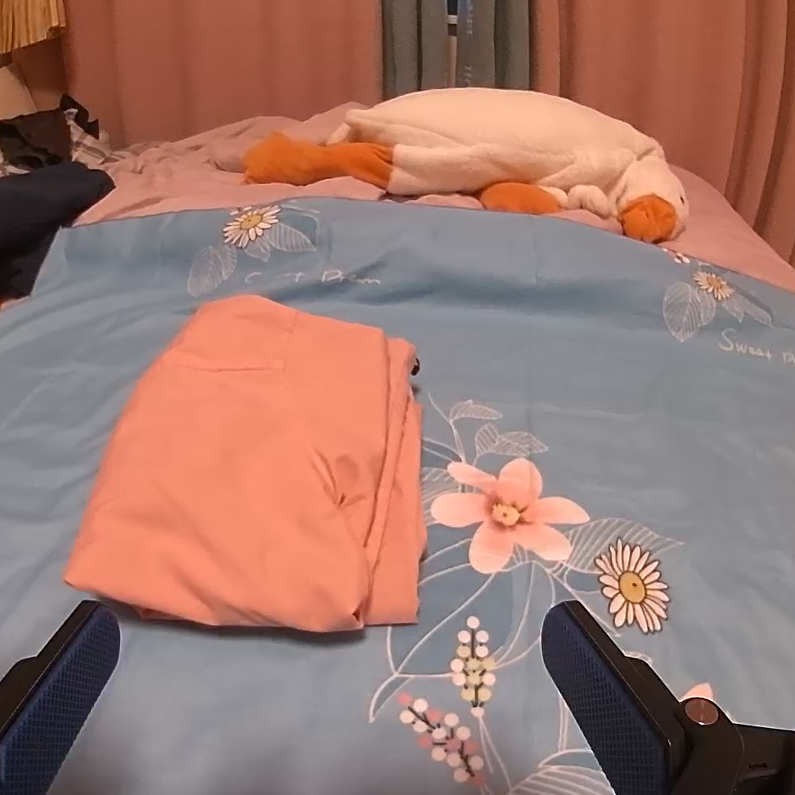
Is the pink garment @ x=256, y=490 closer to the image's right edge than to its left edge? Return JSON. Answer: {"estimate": "no"}
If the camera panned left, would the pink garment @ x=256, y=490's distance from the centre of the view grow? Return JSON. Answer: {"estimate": "no"}
